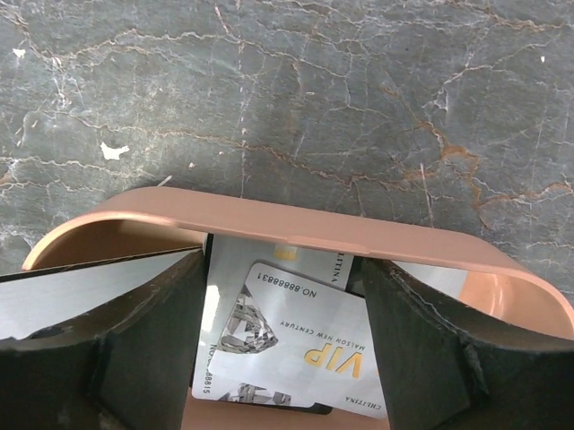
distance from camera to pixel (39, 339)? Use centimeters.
~6.8 centimeters.
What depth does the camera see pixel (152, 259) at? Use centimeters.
~14.2 centimeters.
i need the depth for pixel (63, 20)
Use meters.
~0.137 meters.
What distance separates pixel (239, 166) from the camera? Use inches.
~6.0 inches.
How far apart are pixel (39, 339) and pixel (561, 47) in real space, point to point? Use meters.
~0.183 meters.
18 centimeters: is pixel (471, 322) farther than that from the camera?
No.
